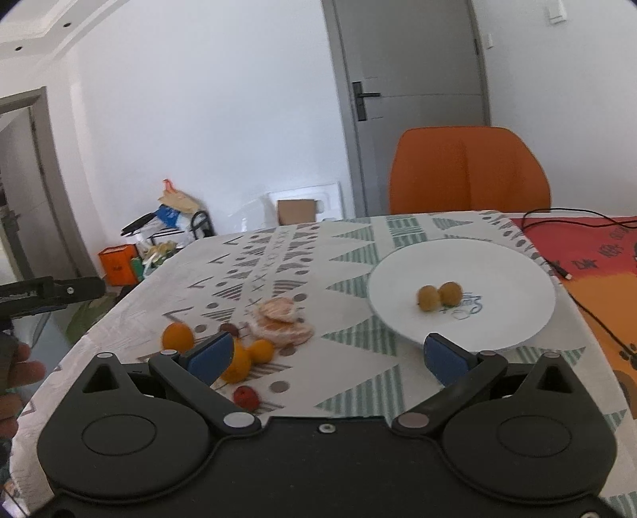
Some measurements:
[INFO] range to the white plate @ column 518, row 254: 308 mm
[INFO] point column 198, row 80 z-depth: 1511 mm
[INFO] distance between the peeled segments @ column 283, row 319 and the white plate @ column 518, row 254: 286 mm
[INFO] the peeled segments @ column 283, row 319 camera depth: 306 mm
